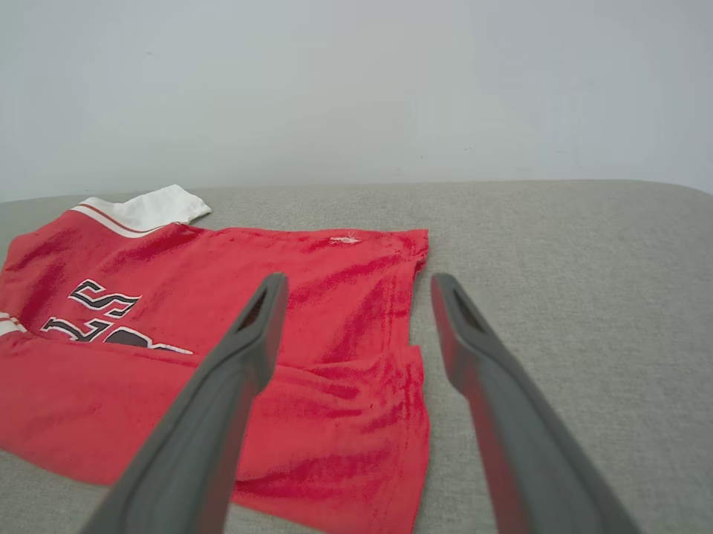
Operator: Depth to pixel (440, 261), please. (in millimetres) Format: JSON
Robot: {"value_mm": 308}
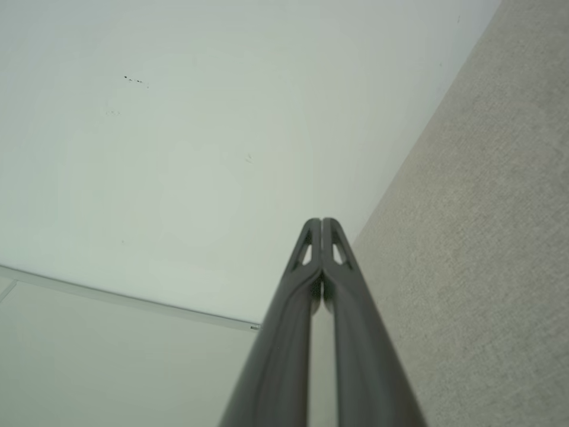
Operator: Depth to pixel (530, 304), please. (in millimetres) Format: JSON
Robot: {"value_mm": 155}
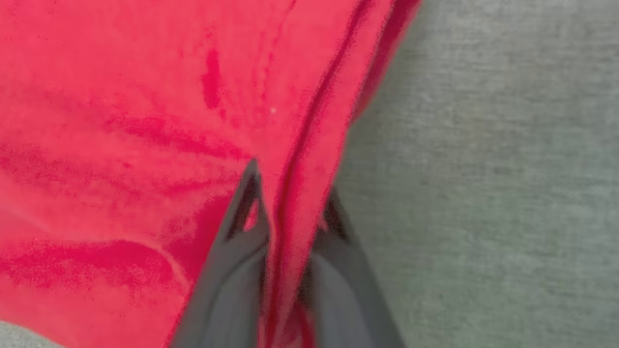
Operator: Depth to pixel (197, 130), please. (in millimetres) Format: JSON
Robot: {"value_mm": 138}
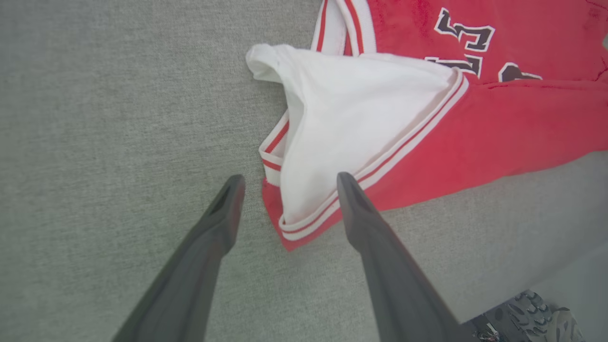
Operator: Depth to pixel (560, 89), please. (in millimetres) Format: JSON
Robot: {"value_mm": 213}
